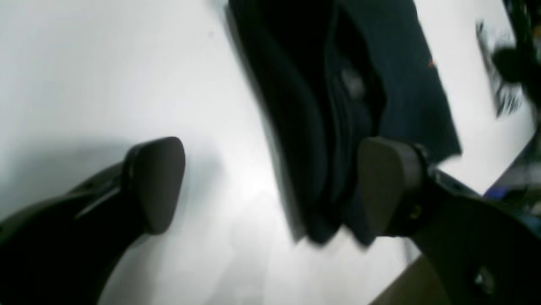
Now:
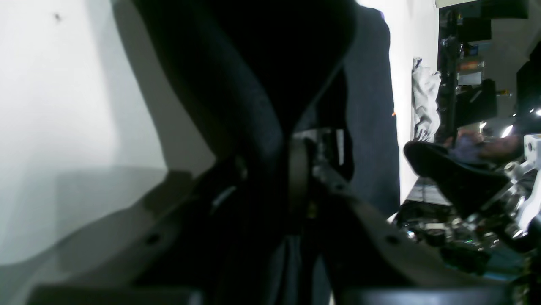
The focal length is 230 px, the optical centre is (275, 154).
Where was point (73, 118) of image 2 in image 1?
[218, 78]
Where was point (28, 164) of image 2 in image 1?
[206, 97]
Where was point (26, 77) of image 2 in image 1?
[202, 63]
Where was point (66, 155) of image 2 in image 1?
[218, 94]
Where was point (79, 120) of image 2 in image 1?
[220, 79]
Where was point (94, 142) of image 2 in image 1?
[226, 89]
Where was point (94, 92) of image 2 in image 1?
[224, 67]
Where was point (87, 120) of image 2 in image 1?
[223, 79]
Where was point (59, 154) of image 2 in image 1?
[215, 93]
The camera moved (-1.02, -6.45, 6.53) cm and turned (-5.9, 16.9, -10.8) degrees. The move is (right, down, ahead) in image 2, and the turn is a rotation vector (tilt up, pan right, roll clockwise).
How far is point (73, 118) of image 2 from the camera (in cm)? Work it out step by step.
In image 1: (218, 78)
Lens distortion: small
With the camera's turn undone = (218, 78) rotated by (5.9, -16.9, 10.8) degrees = (155, 21)
Parallax in y = 21 - 118 = -97 px
Pixels from centre = 21 - 154 = -133 px
Depth = (focal length * move down - pixels from centre * move ahead) / parallax = (230 * (-6.45) - (-133) * 6.53) / (-97) = (-1483.5 - (-868.49)) / (-97) = -615.01 / (-97) = 6.3 cm
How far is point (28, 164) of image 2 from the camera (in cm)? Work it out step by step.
In image 1: (206, 97)
Lens distortion: too large to triangulate
Estimated depth ≈ 5.8 cm
